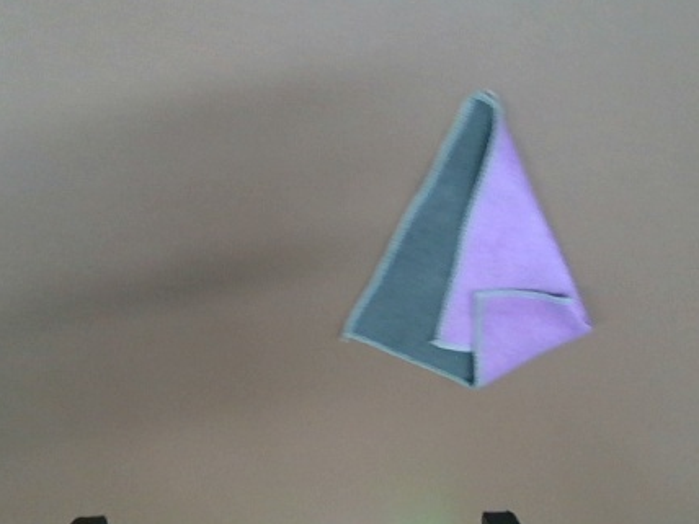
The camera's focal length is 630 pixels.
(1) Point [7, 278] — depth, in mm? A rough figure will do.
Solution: 552 millimetres
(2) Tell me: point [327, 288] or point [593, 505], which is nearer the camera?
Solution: point [327, 288]
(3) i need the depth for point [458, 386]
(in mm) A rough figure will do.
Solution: 599 millimetres
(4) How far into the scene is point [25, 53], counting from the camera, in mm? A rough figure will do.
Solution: 480 millimetres
